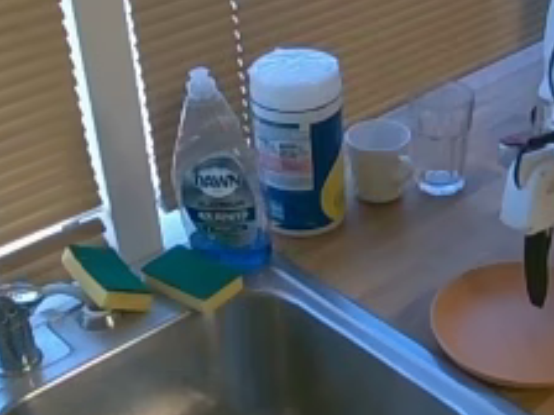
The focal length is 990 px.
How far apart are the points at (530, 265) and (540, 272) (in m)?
0.013
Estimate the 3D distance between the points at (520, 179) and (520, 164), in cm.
1.6
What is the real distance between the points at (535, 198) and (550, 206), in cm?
3.2
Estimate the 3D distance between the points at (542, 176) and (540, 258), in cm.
10.2
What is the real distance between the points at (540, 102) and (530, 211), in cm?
11.7
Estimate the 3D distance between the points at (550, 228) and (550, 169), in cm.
7.5
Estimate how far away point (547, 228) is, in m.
1.017
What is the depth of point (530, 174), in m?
0.966
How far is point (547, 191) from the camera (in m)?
0.985
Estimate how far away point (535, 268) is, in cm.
103.7
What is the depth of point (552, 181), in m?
0.992
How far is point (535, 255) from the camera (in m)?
1.031
